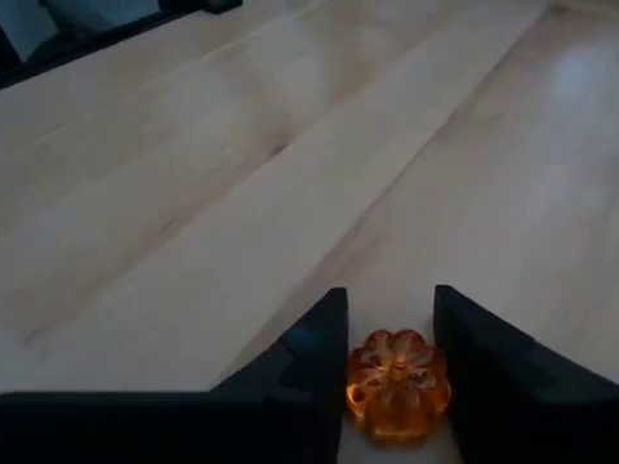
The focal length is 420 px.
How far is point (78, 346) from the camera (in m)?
0.10
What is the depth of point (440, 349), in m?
0.09
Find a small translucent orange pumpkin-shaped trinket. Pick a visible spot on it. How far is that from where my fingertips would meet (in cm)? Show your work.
Where the fingertips would meet: at (389, 304), depth ≈ 10.9 cm
Small translucent orange pumpkin-shaped trinket: at (397, 384), depth ≈ 8.5 cm
Forward = object depth - fingertip depth = 8.5 - 10.9 = -2.4 cm
Right of the fingertips ≈ -0.1 cm
Down from the fingertips ≈ 1.2 cm
Distance = √(forward² + right² + down²) = √((-2.4)² + (-0.1)² + 1.2²) = 2.7 cm
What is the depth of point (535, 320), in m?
0.10
